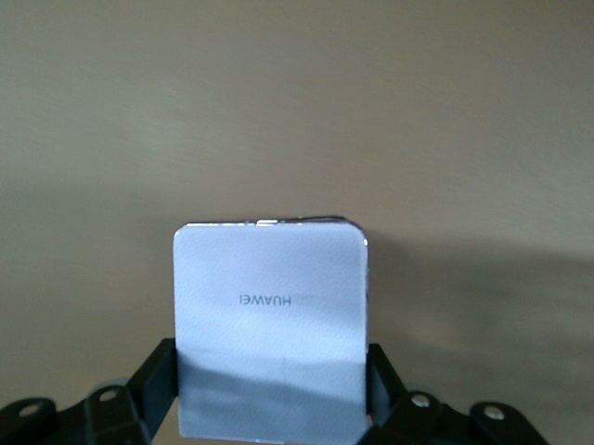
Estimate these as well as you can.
**Question:** How far does the spot at pixel (357, 292) sit from the spot at pixel (319, 247)?
A) 10 centimeters
B) 2 centimeters
C) 1 centimeter
D) 5 centimeters
**Answer:** B

**Question:** Q: distance between the spot at pixel (28, 369) and the spot at pixel (550, 33)?
A) 57 centimeters
B) 33 centimeters
**Answer:** B

**Question:** How much is the distance from the spot at pixel (277, 66) to the spot at pixel (256, 219)?
A) 6 centimeters
B) 8 centimeters
C) 4 centimeters
D) 11 centimeters
**Answer:** B

**Question:** Give the depth of the spot at pixel (319, 247) relative to the camera.
A) 7 centimeters
B) 13 centimeters
**Answer:** B

